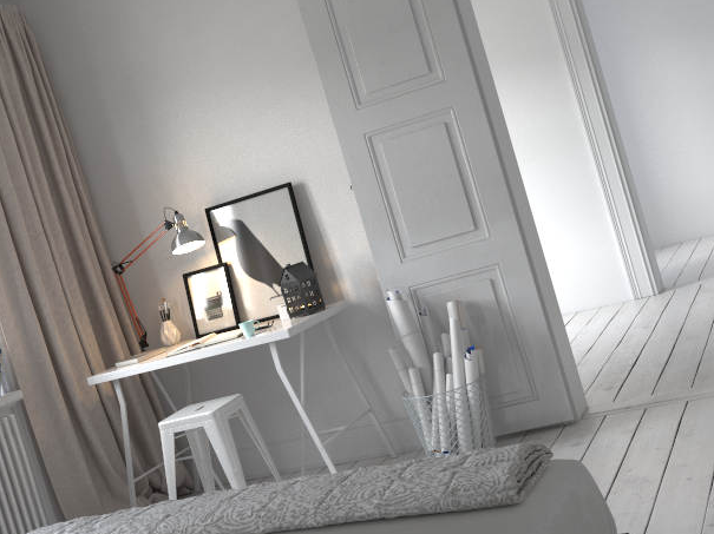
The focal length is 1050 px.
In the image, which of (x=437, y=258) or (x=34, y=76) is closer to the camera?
(x=437, y=258)

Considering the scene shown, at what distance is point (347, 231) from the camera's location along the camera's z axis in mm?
4950

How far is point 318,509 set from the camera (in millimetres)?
2221

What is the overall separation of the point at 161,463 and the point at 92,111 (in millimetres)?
1842

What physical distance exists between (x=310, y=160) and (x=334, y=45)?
1.91ft

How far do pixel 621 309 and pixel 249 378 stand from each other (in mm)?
3079

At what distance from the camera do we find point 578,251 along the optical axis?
7.61 metres

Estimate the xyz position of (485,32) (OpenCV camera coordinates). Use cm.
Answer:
(93, -170, 760)

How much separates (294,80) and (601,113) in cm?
317

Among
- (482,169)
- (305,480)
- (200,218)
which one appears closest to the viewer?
(305,480)

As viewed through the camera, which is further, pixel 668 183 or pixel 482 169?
pixel 668 183

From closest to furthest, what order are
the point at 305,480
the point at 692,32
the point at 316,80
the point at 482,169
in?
the point at 305,480, the point at 482,169, the point at 316,80, the point at 692,32

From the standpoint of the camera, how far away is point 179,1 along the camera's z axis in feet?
16.7

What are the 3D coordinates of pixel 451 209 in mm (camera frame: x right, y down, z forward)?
(416, -256, 4638)

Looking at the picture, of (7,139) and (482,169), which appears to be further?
(7,139)

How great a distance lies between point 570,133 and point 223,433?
4057 millimetres

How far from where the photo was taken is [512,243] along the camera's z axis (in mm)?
4597

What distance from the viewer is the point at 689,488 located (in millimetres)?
3463

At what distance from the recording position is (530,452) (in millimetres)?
2270

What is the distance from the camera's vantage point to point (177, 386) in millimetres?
5459

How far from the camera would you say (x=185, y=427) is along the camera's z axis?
447 cm

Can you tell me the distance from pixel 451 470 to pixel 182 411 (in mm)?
2636

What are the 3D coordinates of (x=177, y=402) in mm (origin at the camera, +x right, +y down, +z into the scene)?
(-942, 712, 5476)
